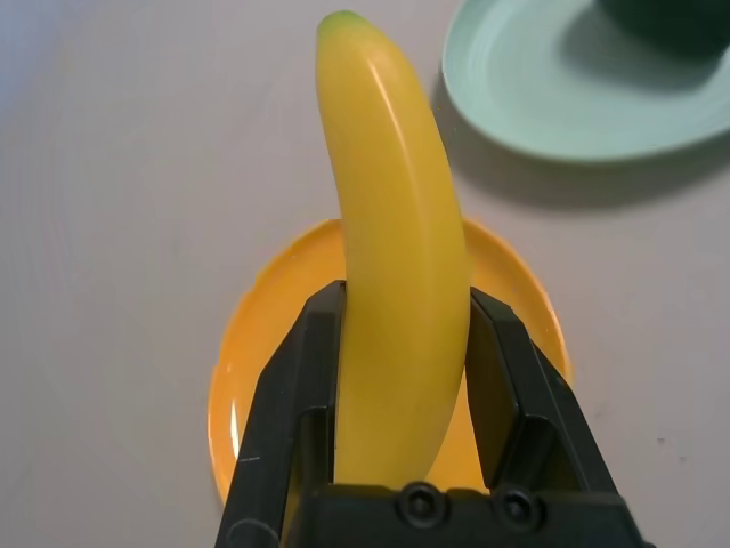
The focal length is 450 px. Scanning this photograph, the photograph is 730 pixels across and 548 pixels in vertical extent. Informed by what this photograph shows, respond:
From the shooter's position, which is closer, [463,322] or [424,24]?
[463,322]

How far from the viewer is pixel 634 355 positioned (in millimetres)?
193

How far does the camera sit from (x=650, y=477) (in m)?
0.173

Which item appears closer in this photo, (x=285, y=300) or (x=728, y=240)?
(x=728, y=240)

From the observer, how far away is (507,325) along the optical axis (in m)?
0.103

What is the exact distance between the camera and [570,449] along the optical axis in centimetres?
7.5

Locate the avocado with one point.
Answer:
(666, 17)

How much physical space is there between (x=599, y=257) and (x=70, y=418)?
1.288 feet

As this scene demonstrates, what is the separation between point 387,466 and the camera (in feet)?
0.371

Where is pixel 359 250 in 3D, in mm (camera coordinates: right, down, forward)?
(-1, -7, 112)

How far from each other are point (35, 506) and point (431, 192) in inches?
15.59

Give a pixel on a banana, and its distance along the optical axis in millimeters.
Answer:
(395, 274), 106 millimeters

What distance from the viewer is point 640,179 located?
0.221 meters

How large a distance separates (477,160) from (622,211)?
9.0 centimetres

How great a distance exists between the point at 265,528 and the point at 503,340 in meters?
0.062

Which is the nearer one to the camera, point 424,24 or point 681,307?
point 681,307

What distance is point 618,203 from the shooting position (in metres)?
0.222

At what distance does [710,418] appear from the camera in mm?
172

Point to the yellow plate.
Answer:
(245, 388)

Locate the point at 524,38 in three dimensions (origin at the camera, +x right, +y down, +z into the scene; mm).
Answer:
(101, -152, 285)
